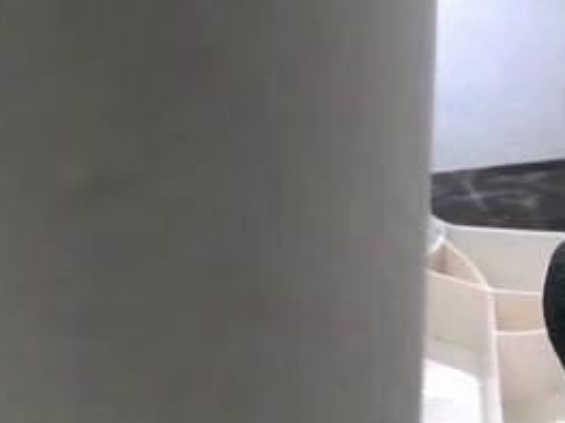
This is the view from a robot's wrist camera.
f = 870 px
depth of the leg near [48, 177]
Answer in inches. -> Seen from the camera, the leg near [48, 177] lies at a depth of 1.9in.
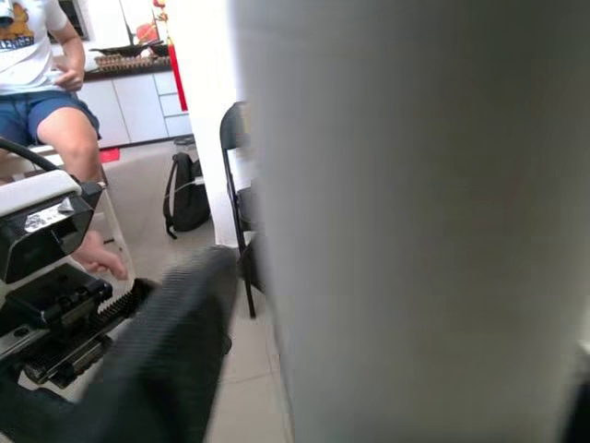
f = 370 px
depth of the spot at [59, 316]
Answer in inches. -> Seen from the camera, the spot at [59, 316] lies at a depth of 7.3in.
